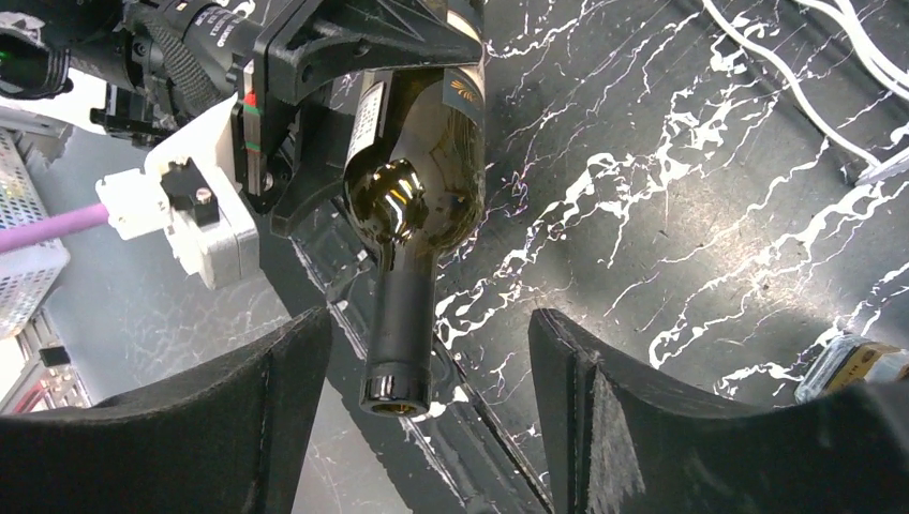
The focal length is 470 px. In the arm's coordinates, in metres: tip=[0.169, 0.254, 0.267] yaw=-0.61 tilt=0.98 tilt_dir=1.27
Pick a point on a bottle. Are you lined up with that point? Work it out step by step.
Bottle: at (415, 181)
Spot straight below the gripper: (573, 294)
Offset right in the image ≈ -0.037 m
Offset up in the image ≈ 0.058 m
Image right, in the arm's axes = (cos(yaw), sin(yaw)) = (cos(-0.61), sin(-0.61)) = (0.820, -0.573)
Image up, in the arm's axes = (-sin(yaw), cos(yaw)) = (0.573, 0.820)
Move = offset right × image right + offset up × image up = -0.037 × (0.820, -0.573) + 0.058 × (0.573, 0.820) = (0.003, 0.069) m
New position = tip + move = (0.169, 0.254) + (0.003, 0.069) = (0.172, 0.323) m
Distance to move = √(0.003² + 0.069²) = 0.069 m
Lined up (within 0.02 m)? 0.069 ≥ 0.02, so no
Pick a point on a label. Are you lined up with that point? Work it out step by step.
Label: at (364, 134)
Spot straight below the gripper: (573, 294)
Offset right in the image ≈ -0.065 m
Offset up in the image ≈ 0.085 m
Image right, in the arm's axes = (cos(yaw), sin(yaw)) = (cos(-0.61), sin(-0.61)) = (0.820, -0.573)
Image up, in the arm's axes = (-sin(yaw), cos(yaw)) = (0.573, 0.820)
Move = offset right × image right + offset up × image up = -0.065 × (0.820, -0.573) + 0.085 × (0.573, 0.820) = (-0.005, 0.107) m
New position = tip + move = (0.169, 0.254) + (-0.005, 0.107) = (0.164, 0.361) m
Distance to move = √((-0.005)² + 0.107²) = 0.107 m
Lined up (within 0.02 m)? 0.107 ≥ 0.02, so no
